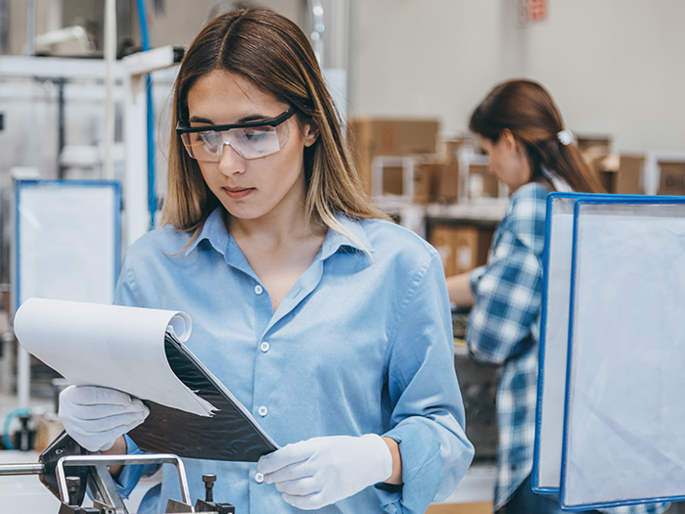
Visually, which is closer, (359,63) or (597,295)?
(597,295)

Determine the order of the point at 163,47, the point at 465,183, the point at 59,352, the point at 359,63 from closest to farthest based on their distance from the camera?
the point at 59,352
the point at 163,47
the point at 465,183
the point at 359,63

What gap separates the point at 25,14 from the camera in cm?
332

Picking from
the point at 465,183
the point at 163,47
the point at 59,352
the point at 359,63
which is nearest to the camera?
the point at 59,352

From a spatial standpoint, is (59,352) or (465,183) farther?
(465,183)

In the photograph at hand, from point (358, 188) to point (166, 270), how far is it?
311 mm

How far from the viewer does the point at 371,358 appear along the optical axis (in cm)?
126

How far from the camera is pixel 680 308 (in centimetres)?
131

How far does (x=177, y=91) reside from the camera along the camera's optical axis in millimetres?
1314

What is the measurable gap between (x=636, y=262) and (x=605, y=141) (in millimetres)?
4337

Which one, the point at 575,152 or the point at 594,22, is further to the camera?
the point at 594,22

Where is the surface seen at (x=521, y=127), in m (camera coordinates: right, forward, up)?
(0.47, 2.46, 0.34)

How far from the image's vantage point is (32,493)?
73.0 inches

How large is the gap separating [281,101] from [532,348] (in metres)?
1.29

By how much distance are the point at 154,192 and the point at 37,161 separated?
0.90 metres

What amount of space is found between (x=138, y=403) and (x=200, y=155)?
13.8 inches

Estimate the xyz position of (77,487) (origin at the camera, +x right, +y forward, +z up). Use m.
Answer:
(-0.28, 0.99, -0.24)

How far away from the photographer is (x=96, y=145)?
2875 mm

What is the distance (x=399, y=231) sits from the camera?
1.33 meters

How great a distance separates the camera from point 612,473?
4.34 ft

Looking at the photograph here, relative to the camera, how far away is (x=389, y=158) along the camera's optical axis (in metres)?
6.11

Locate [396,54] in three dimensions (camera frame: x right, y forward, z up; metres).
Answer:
(0.47, 8.05, 1.74)

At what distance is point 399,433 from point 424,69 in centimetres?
690
